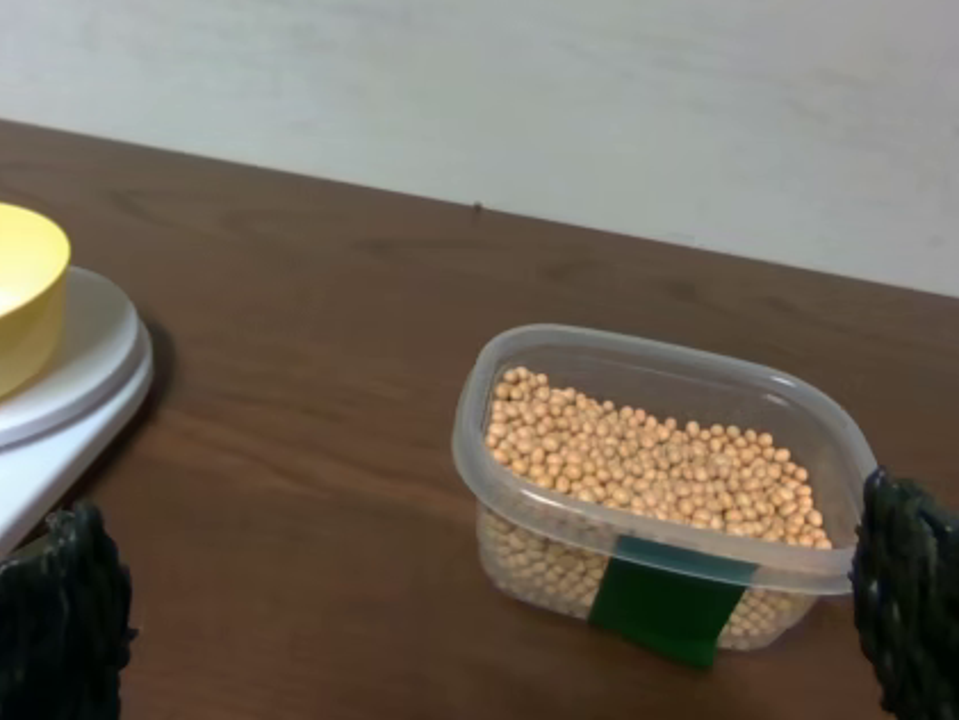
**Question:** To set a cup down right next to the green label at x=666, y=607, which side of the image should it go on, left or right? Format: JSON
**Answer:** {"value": "right"}

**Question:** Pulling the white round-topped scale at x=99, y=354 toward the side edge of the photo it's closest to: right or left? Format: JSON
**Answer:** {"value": "left"}

